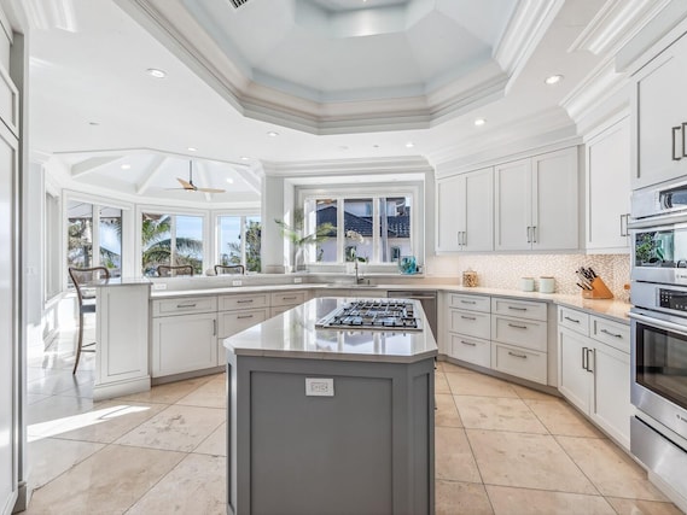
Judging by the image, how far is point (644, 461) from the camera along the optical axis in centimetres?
179

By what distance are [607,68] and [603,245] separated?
135 cm

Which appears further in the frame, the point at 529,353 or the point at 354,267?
the point at 354,267

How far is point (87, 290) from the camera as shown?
470cm

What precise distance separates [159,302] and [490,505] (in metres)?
3.28

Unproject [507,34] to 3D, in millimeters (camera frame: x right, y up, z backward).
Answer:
(1146, 1556, -2421)

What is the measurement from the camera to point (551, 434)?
101 inches

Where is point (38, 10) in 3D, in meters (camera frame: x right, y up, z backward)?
(-1.62, 1.31, -1.91)

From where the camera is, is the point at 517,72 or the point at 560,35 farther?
the point at 517,72

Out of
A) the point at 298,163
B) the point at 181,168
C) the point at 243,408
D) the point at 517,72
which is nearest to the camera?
the point at 243,408

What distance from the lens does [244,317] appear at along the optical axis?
4.12 m

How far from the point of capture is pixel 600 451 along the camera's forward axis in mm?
2331

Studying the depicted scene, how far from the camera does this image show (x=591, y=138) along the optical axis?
3.04 m

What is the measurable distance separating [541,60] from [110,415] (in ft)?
14.1

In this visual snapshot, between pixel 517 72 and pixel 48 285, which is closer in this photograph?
pixel 517 72

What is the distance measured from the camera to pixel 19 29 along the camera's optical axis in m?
1.77

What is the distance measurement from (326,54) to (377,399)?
2776 millimetres

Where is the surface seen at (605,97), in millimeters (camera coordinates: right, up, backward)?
(2014, 1233, -2648)

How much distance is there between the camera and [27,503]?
192 cm

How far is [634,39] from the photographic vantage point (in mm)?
1794

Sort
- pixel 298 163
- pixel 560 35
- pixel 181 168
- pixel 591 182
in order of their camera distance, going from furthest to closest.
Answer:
pixel 181 168
pixel 298 163
pixel 591 182
pixel 560 35

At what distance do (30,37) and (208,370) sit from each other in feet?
10.3

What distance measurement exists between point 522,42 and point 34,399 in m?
4.99
